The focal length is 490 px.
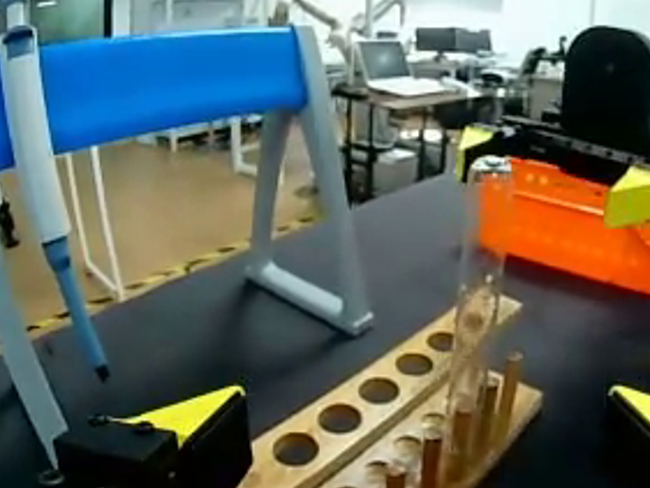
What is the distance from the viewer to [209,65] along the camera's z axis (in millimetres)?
335

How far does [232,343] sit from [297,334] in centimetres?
6.1

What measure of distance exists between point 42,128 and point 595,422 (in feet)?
1.370

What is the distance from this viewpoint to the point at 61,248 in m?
0.250

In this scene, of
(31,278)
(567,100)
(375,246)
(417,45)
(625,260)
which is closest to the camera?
(567,100)

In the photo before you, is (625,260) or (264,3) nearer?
(625,260)

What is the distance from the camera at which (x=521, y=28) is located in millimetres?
4908

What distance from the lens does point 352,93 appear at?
2.176 m

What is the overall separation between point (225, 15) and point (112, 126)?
4948 mm

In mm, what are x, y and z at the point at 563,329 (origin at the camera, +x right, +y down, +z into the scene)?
(227, 87, 432)

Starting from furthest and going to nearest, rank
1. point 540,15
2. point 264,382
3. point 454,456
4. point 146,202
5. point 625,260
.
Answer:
point 540,15 → point 146,202 → point 625,260 → point 264,382 → point 454,456

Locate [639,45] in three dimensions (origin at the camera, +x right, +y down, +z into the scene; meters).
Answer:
(0.200, -0.131, 0.253)

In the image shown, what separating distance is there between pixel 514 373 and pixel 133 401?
0.292 m

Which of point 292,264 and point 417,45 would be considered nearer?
point 292,264

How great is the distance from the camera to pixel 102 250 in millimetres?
2466

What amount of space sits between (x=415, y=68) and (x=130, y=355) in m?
5.399

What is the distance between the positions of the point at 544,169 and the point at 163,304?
1.742 ft

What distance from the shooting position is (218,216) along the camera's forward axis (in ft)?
9.449

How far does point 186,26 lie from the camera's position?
4371 mm

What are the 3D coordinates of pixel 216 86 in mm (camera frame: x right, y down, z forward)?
(-82, -112, 341)

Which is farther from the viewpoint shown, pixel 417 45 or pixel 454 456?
pixel 417 45

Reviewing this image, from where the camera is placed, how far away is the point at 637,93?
265mm

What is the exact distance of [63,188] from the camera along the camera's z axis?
11.536 feet
